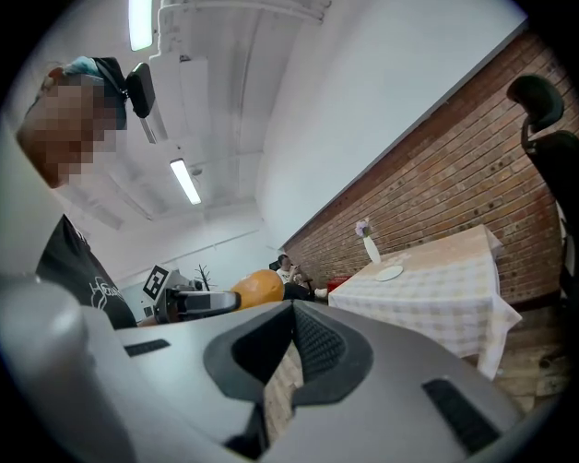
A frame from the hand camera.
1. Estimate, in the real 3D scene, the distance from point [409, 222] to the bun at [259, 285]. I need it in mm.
1192mm
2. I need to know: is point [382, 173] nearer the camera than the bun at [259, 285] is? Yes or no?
No
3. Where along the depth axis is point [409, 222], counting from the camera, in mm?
871mm
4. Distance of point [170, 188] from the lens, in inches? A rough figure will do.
98in
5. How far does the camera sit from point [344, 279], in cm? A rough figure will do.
164cm
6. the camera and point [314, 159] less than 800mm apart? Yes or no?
No
